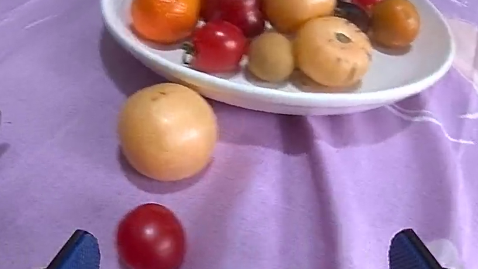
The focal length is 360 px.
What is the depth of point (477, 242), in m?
0.155
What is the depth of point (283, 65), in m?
0.196
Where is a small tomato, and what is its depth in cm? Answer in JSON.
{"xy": [151, 239], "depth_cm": 12.5}
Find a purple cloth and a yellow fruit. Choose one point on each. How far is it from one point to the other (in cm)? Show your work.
Purple cloth: at (366, 217), depth ~ 16.1 cm
Yellow fruit: at (169, 133), depth ~ 14.9 cm
Offset in the image plane ~ 9.8 cm
Depth offset = 16.1 - 14.9 = 1.2 cm
Distance = sqrt(offset in the image plane**2 + depth offset**2) = sqrt(9.8**2 + 1.2**2) = 9.9 cm
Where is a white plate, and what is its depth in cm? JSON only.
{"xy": [425, 77], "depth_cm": 18.3}
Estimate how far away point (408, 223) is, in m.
0.161
